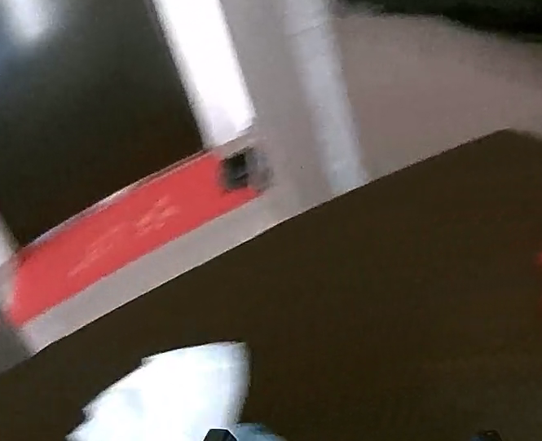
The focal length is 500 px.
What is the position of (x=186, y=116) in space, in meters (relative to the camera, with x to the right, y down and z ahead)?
(-0.375, -0.457, 2.154)

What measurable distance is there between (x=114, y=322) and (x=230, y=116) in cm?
189.9

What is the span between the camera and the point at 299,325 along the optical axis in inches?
11.08

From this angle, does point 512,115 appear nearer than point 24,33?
Yes

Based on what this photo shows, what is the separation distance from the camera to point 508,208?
0.324 meters

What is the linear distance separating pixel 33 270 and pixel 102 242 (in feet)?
1.089

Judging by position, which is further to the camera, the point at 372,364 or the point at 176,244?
the point at 176,244

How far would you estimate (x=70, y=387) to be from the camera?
0.297 m

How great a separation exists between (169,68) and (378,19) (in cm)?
159.1

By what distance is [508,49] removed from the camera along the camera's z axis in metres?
0.430

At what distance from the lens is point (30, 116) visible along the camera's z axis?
1.912 meters

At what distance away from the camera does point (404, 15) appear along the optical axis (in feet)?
1.858

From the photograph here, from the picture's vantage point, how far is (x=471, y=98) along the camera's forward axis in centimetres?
51.6

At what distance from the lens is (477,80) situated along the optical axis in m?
0.494

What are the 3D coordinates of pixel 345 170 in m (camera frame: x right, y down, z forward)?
(0.127, -0.087, 0.859)

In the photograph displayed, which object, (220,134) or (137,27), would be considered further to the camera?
(220,134)

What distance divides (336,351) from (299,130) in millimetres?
593

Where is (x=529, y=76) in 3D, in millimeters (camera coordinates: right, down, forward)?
(235, -146, 418)

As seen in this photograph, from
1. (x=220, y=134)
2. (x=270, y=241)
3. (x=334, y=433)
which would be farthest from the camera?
(x=220, y=134)

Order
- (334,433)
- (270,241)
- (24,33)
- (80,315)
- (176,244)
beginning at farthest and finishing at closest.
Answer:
1. (24,33)
2. (176,244)
3. (80,315)
4. (270,241)
5. (334,433)

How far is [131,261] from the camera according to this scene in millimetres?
1602

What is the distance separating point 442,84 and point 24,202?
1.940 metres

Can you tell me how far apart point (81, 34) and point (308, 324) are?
198.1 centimetres
